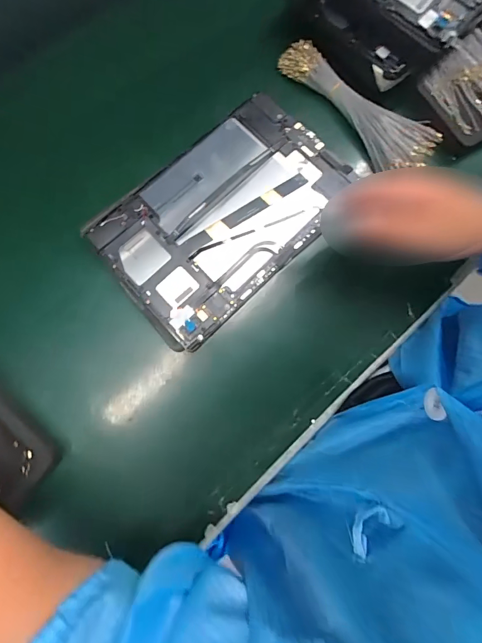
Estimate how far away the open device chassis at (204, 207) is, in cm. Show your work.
Edges: (131, 300), (313, 132)
Real size ≈ 23.8 cm
Size in the image = √((313 − 131)² + (300 − 132)²) = 248 px
Focal length ≈ 370 px
Depth = focal length × real size ÷ size in the image = 370 × 23.8 ÷ 248 = 35.5 cm
